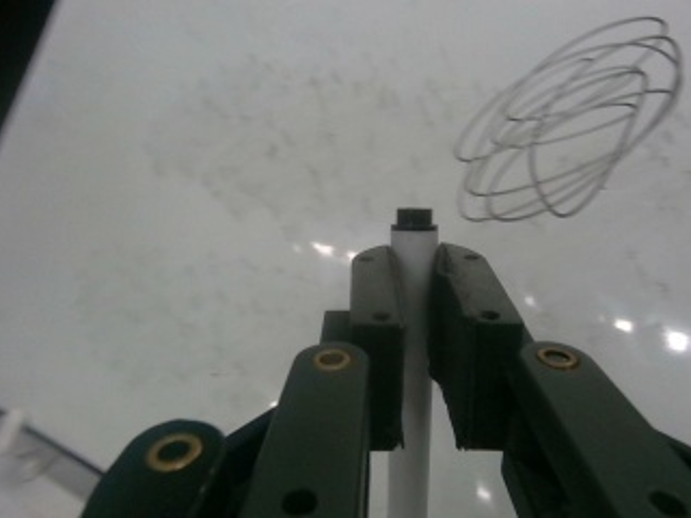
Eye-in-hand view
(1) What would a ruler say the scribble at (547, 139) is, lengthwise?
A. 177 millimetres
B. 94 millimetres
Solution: B.
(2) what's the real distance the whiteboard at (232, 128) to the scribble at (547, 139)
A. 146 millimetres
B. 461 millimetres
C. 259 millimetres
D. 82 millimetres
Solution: A.
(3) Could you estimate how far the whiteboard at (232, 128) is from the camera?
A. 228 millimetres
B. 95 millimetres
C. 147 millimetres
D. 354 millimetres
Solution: A.
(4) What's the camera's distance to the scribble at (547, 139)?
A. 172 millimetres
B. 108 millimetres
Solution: A.
